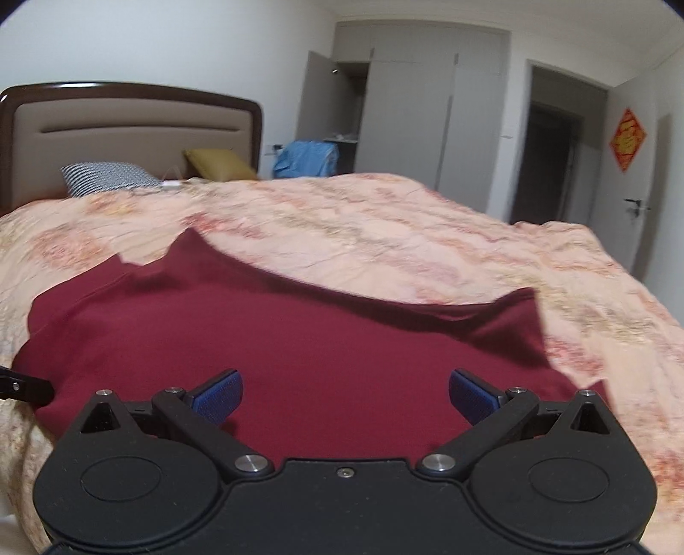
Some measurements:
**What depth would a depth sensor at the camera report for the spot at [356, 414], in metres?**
0.18 meters

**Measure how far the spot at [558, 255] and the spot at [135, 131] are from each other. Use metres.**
1.91 meters

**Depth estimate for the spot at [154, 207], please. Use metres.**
0.64 meters

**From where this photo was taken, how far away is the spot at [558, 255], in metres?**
0.78 meters

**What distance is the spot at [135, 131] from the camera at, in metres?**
1.23 meters

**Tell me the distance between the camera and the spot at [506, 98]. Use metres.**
2.16 meters

